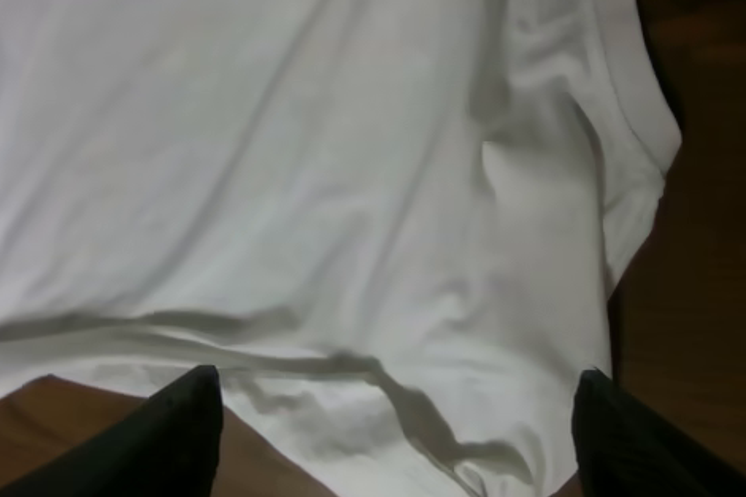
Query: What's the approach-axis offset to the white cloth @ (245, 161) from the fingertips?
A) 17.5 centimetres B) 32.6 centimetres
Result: A
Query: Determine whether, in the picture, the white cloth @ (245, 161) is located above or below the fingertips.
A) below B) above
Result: B
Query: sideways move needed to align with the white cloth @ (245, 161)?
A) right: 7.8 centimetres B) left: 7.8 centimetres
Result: B
